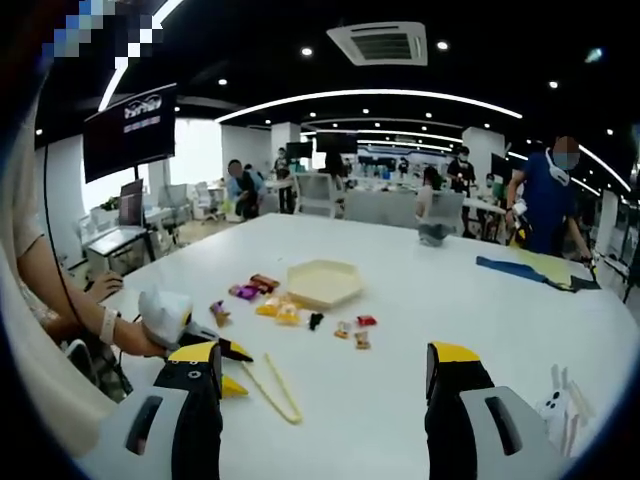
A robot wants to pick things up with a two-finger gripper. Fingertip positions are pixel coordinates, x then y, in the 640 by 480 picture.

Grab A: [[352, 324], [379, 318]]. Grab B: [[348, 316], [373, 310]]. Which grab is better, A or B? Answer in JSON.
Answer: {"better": "A", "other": "misses"}

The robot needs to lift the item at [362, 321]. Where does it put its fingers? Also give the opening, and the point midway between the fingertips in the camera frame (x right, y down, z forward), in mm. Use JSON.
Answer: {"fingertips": [[348, 319], [384, 324]], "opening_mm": 77, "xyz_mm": [89, 156, 422]}

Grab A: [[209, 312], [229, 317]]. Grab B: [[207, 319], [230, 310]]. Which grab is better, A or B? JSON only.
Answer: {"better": "B", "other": "finger_hits_object"}

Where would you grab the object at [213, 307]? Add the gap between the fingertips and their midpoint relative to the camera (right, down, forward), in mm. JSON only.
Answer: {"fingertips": [[205, 318], [232, 310]], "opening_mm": 68, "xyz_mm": [-238, 152, 421]}

